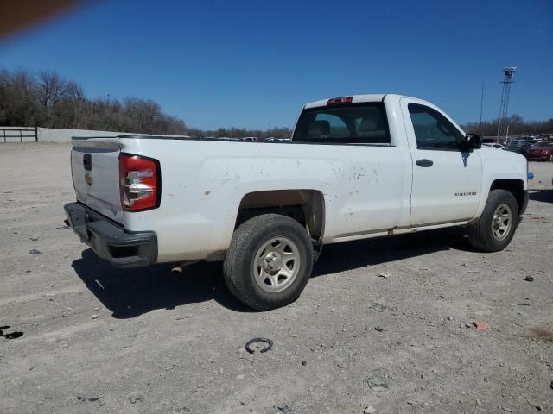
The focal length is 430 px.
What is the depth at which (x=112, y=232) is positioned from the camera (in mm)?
3422

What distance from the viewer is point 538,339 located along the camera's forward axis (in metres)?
3.46

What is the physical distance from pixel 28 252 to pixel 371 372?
197 inches

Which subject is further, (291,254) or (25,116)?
(25,116)

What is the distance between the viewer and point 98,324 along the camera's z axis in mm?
3711

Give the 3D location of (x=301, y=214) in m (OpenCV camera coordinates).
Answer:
(0.27, 0.08, 4.64)

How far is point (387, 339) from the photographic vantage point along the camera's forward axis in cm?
347

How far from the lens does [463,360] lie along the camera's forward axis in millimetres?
3145

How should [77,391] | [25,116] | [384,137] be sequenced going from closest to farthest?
[77,391], [384,137], [25,116]

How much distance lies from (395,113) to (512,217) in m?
2.68

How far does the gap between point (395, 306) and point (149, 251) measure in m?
2.33

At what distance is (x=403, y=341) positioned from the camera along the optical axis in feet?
11.3

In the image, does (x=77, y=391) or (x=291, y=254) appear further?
(x=291, y=254)

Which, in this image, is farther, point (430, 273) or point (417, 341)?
point (430, 273)

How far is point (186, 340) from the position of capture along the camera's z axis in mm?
3443

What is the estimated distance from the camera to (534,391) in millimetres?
2766

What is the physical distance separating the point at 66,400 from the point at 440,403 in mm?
2267

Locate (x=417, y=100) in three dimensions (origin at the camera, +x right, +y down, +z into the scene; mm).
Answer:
(1692, -1278, 5207)

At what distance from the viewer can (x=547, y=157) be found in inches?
1260

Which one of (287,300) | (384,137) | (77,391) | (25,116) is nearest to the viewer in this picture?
(77,391)

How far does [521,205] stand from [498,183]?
0.67 m

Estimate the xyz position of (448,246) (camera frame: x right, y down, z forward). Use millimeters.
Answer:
(2572, 589, 6520)

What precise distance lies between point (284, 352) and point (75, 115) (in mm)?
66625
